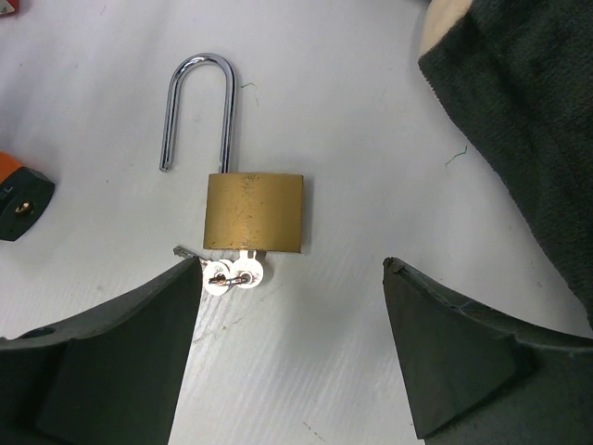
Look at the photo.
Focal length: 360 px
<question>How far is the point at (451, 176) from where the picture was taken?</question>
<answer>21 cm</answer>
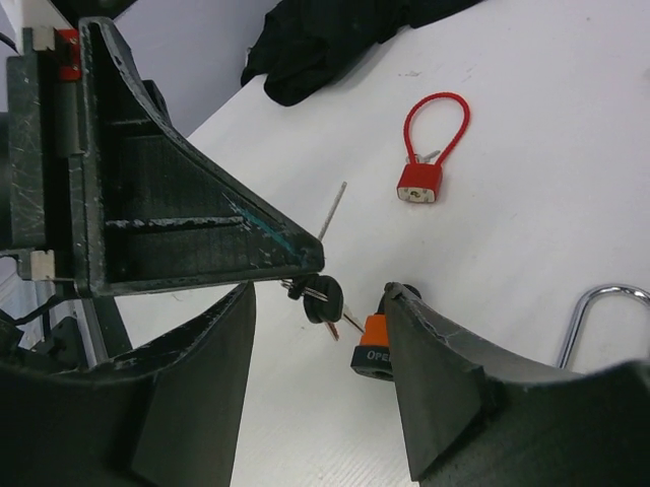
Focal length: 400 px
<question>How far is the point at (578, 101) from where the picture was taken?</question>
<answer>33 cm</answer>
